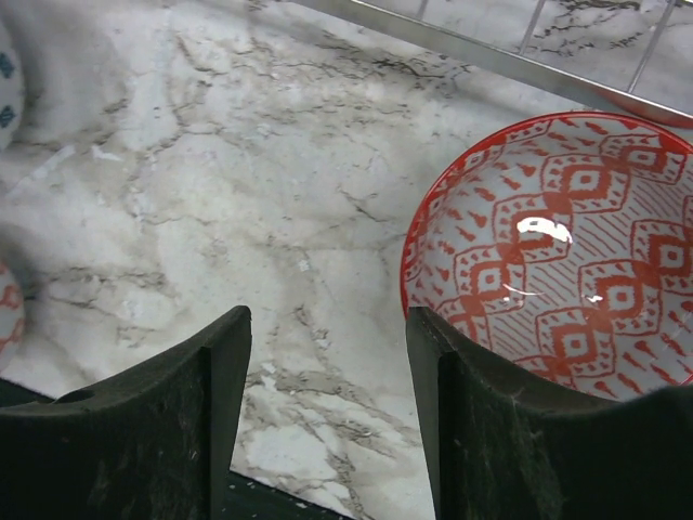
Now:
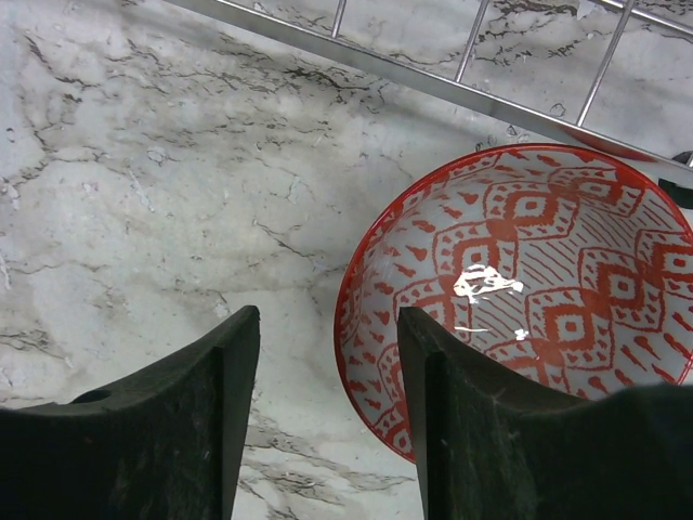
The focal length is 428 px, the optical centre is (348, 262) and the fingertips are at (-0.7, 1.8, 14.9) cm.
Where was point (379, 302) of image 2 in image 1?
[441, 259]
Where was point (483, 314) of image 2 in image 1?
[537, 282]
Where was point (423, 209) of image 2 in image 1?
[484, 176]
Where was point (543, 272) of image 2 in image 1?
[596, 244]
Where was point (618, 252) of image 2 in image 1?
[668, 223]
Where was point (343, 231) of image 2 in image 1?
[413, 200]
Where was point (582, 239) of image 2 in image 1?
[634, 212]
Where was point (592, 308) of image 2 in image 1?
[643, 278]
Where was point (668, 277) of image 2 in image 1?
out of view
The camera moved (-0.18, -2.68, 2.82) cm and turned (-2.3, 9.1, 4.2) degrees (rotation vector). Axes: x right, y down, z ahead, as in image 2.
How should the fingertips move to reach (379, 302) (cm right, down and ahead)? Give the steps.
In image 1: (441, 259)
Lens distortion: small
With the camera's turn undone = (441, 259) rotated by (2.3, -9.1, -4.2) degrees = (371, 238)
Parallax in y = 238 - 302 = -64 px
Pixels from centre = 238 - 262 = -24 px
Depth = (focal length × move down - pixels from centre × move ahead) / parallax = (428 × (-2.68) - (-24) × 2.82) / (-64) = (-1147.04 - (-67.68)) / (-64) = -1079.36 / (-64) = 16.9 cm
Right of the camera = (x - centre x) × depth / focal length = (379 - 348) × 16.9 / 428 = 1.2 cm
Down from the camera = (y - centre y) × depth / focal length = (302 - 262) × 16.9 / 428 = 1.6 cm
Offset = (right, down, depth) - fingertips = (1.2, 1.6, 16.9) - (-0.7, 1.8, 14.9) = (1.9, -0.2, 2.0) cm
Between the fingers? maybe
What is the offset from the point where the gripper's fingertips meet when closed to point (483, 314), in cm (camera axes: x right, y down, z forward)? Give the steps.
In image 1: (537, 282)
Lens distortion: small
With the camera's turn undone = (537, 282) rotated by (2.3, -9.1, -4.2) degrees = (461, 253)
Parallax in y = 253 - 314 = -61 px
Pixels from centre = 253 - 262 = -9 px
Depth = (focal length × move down - pixels from centre × move ahead) / parallax = (428 × (-2.68) - (-9) × 2.82) / (-61) = (-1147.04 - (-25.38)) / (-61) = -1121.66 / (-61) = 18.4 cm
Right of the camera = (x - centre x) × depth / focal length = (483 - 348) × 18.4 / 428 = 5.8 cm
Down from the camera = (y - centre y) × depth / focal length = (314 - 262) × 18.4 / 428 = 2.2 cm
Offset = (right, down, depth) - fingertips = (5.8, 2.2, 18.4) - (-0.7, 1.8, 14.9) = (6.5, 0.4, 3.5) cm
Between the fingers? no
